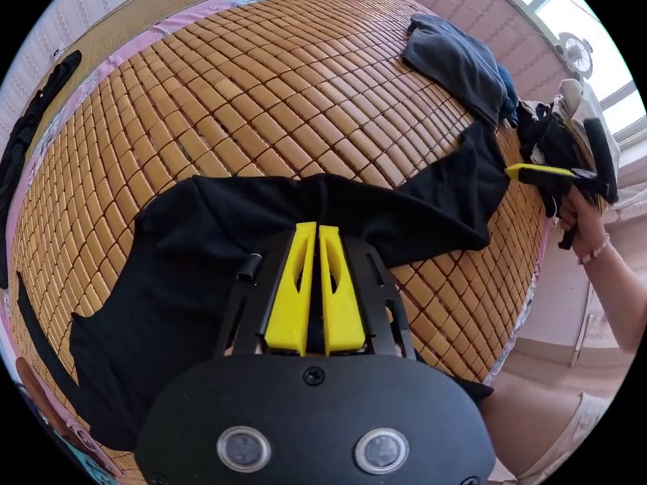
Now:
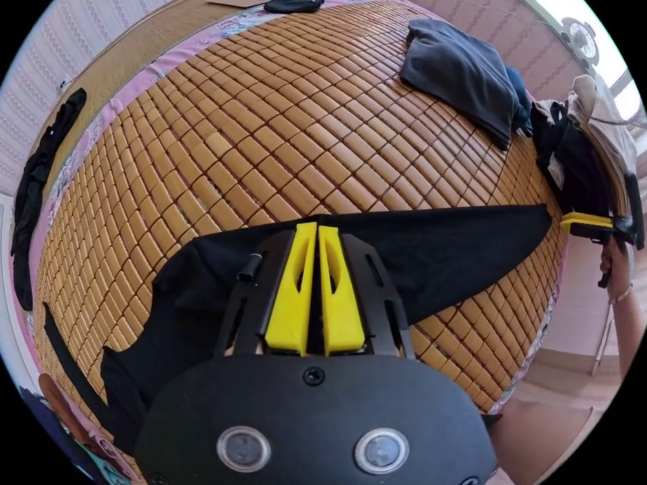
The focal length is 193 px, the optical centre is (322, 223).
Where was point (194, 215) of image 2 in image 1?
[196, 152]
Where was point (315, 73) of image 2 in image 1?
[324, 43]
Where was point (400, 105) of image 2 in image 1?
[401, 80]
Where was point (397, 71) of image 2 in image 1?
[398, 53]
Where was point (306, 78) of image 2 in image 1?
[317, 45]
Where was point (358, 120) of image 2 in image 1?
[364, 85]
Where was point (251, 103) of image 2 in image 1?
[263, 59]
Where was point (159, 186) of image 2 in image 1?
[158, 125]
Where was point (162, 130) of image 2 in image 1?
[166, 77]
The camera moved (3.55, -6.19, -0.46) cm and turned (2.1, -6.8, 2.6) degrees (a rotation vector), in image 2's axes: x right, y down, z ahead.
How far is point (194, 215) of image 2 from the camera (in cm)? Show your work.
In image 1: (196, 152)
Lens distortion: too large to triangulate
Depth by eye ≈ 22.2 cm
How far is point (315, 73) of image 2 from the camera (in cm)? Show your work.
In image 1: (324, 43)
Lens distortion: too large to triangulate
Depth by eye ≈ 28.9 cm
